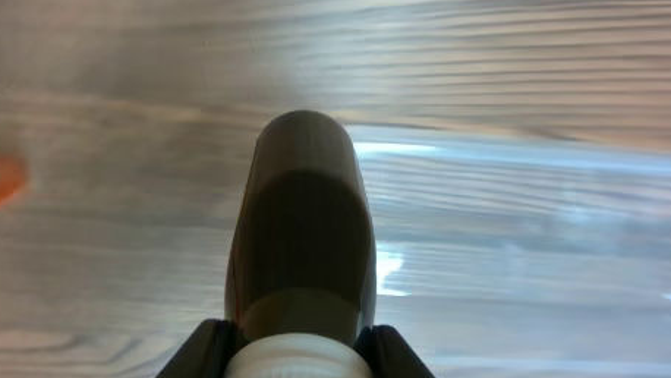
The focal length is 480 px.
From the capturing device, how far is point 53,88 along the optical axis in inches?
10.14

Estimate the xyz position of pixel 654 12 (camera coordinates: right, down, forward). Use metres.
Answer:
(0.190, -0.106, 0.296)

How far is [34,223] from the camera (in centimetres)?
27.9

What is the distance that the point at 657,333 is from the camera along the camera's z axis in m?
0.370

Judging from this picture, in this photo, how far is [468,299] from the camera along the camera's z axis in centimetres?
33.8

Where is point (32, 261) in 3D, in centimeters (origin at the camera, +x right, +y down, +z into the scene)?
(-19.1, 4.6, 28.6)

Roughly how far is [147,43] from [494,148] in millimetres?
219

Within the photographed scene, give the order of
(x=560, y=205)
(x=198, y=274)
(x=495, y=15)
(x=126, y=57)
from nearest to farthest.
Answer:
(x=126, y=57), (x=495, y=15), (x=198, y=274), (x=560, y=205)

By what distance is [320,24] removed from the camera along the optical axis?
269 millimetres

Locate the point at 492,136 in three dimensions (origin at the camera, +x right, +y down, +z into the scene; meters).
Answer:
(0.097, -0.033, 0.305)

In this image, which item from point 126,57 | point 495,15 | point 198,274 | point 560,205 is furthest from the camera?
point 560,205

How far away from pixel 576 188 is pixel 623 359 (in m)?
0.148

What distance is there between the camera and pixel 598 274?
347 mm

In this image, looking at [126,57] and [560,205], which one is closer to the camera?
[126,57]

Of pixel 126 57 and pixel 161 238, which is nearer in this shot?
pixel 126 57

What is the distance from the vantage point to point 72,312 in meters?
0.300

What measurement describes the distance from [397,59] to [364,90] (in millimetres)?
26

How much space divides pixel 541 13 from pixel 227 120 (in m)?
0.195

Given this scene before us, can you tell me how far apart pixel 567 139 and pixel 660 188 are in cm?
7.8

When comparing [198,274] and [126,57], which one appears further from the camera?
[198,274]

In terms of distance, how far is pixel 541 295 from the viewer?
34.5 cm

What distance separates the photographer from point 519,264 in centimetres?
33.5

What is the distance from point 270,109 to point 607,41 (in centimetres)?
20.7
